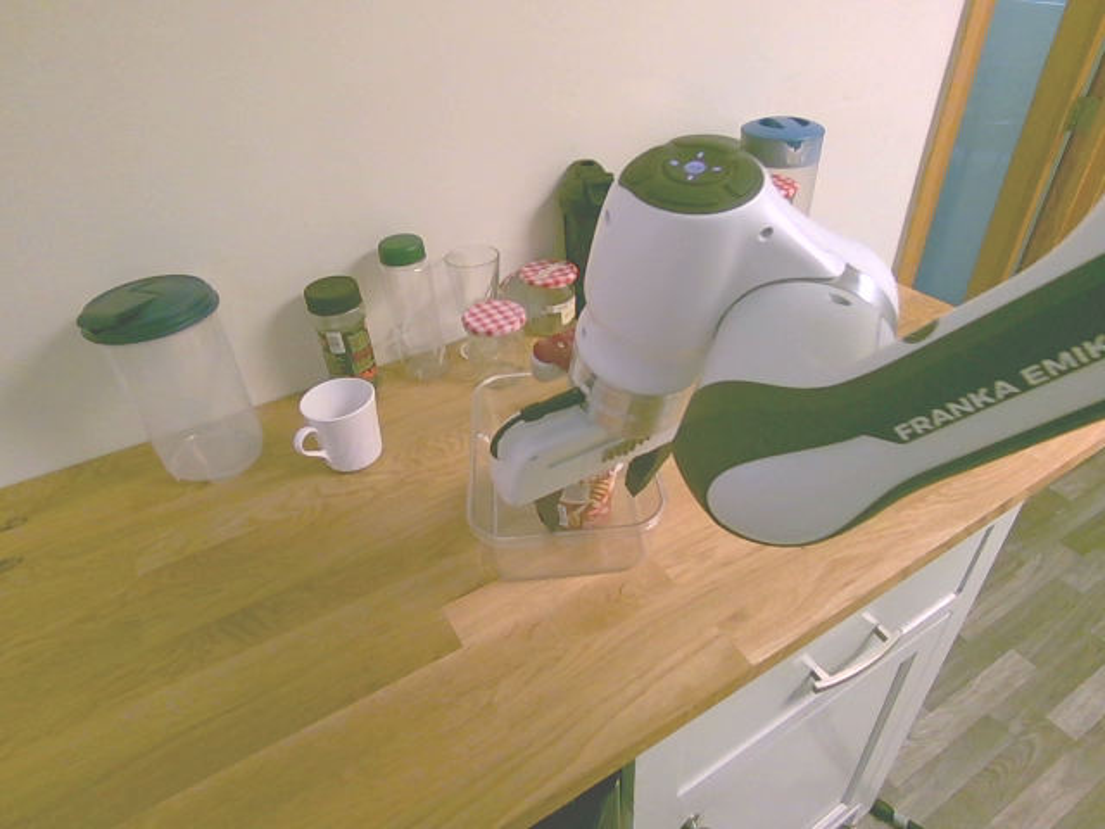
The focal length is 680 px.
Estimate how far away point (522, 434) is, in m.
0.442
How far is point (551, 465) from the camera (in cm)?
47.0
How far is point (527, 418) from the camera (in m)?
0.429
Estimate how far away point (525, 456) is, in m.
0.440
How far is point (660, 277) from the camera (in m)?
0.338
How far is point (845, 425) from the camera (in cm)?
27.1
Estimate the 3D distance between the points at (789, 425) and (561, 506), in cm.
29.1
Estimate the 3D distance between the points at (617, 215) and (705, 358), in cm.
10.8
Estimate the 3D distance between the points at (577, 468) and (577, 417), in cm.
5.3
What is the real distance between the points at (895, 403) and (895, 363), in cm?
1.5
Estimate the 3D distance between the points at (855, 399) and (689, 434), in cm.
7.9
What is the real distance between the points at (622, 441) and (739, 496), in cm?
19.1
